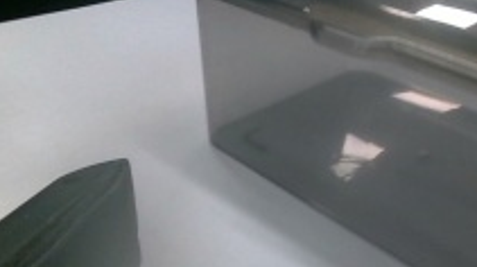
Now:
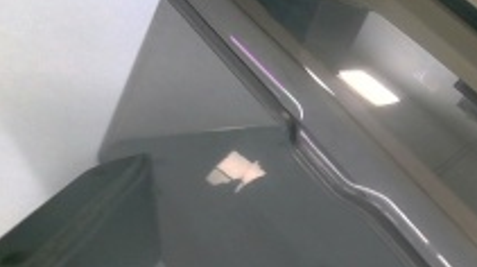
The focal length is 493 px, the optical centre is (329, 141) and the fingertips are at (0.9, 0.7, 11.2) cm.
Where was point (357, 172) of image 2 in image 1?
[373, 32]
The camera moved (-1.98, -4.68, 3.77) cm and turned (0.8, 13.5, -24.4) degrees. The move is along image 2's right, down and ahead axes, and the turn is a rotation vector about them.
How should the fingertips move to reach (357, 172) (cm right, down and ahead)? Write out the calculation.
Match in image 1: (373, 32)
Lens distortion: small
Without the rotation = (373, 32) rotated by (-0.8, -13.5, 24.4) degrees = (299, 43)
Parallax in y = 43 - 172 = -129 px
Pixels from centre = 43 - 141 = -98 px
Depth = (focal length × move down - pixels from centre × move ahead) / parallax = (493 × (-4.68) - (-98) × 3.77) / (-129) = (-2307.24 - (-369.46)) / (-129) = -1937.78 / (-129) = 15.0 cm
Right of the camera = (x - centre x) × depth / focal length = (357 - 329) × 15.0 / 493 = 0.9 cm
Down from the camera = (y - centre y) × depth / focal length = (172 - 141) × 15.0 / 493 = 0.9 cm
Offset = (right, down, depth) - fingertips = (0.9, 0.9, 15.0) - (0.9, 0.7, 11.2) = (0.0, 0.2, 3.8) cm
If I closed now, would that point be between the fingertips? no
